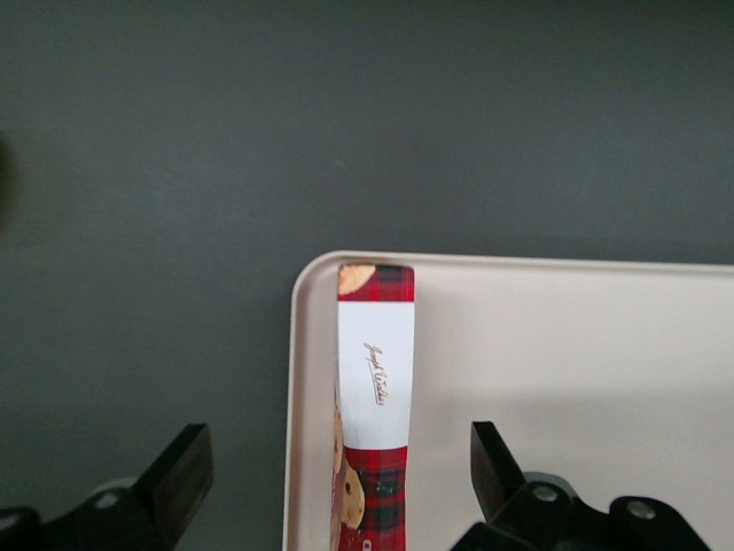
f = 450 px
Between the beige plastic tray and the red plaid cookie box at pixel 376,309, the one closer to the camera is the red plaid cookie box.
